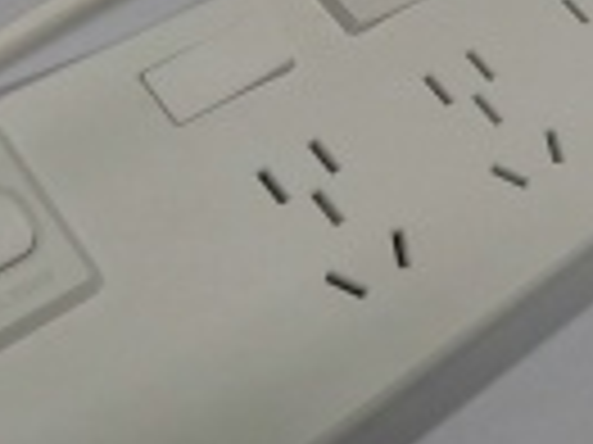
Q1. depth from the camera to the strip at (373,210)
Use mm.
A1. 189 millimeters.

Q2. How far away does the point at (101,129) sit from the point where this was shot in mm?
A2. 184 millimeters.

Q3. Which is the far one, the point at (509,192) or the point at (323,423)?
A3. Farther: the point at (509,192)

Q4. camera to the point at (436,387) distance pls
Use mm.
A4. Depth: 201 millimeters.

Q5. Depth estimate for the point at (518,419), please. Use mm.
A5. About 203 millimeters from the camera.

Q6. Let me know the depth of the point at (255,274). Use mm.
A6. About 178 millimeters from the camera.

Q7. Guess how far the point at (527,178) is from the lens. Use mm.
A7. I'd say 200 millimeters.

